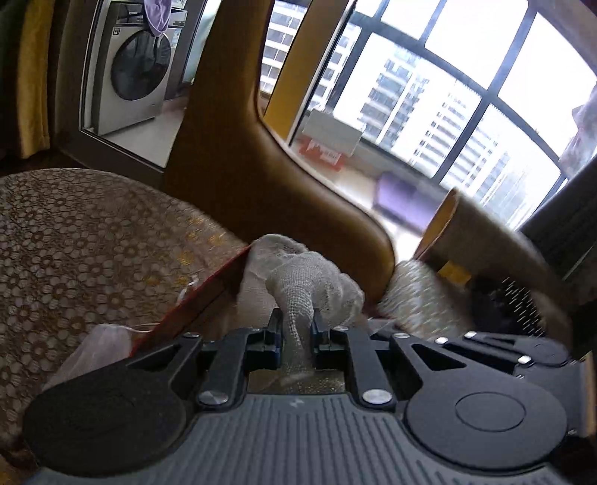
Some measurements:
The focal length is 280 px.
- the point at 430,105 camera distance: 179 cm.
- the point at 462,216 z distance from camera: 51 cm.
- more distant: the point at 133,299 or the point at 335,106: The point at 335,106.
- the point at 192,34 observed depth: 147 cm.
